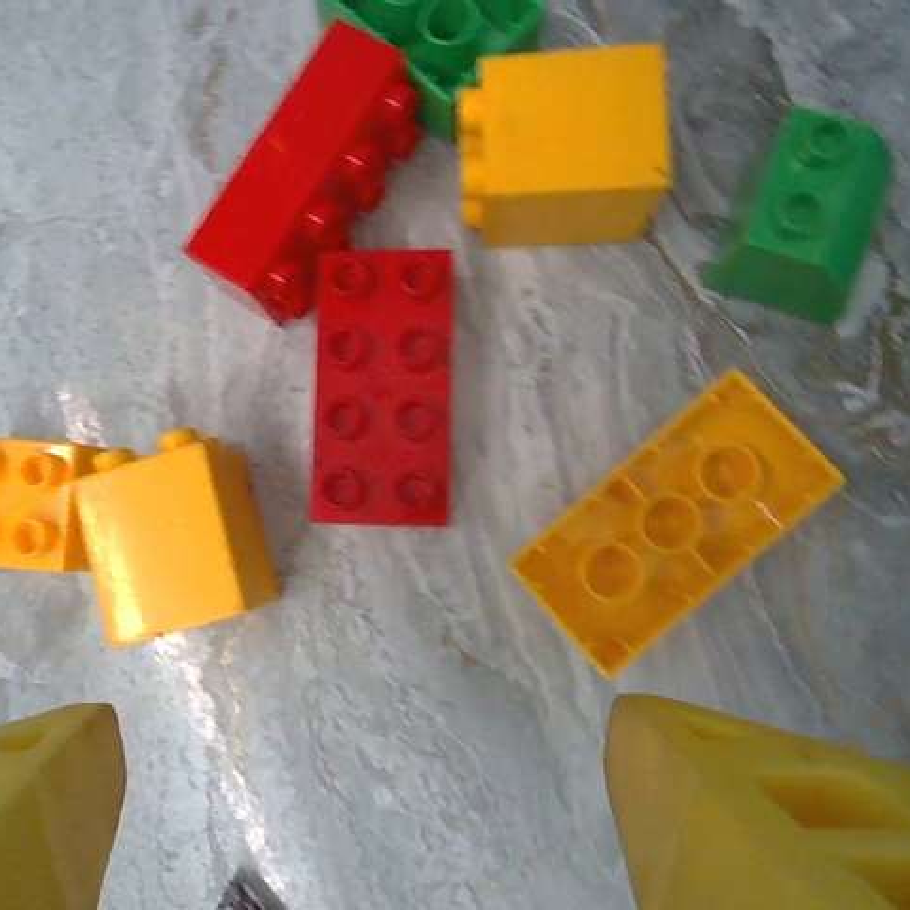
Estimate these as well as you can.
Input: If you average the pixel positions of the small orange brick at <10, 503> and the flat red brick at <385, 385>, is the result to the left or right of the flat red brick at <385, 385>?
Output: left
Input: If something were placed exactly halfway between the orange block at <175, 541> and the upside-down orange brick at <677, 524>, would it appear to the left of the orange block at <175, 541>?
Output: no
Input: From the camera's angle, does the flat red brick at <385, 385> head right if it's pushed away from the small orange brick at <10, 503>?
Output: yes
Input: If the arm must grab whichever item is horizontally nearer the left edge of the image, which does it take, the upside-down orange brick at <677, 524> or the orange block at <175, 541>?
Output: the orange block
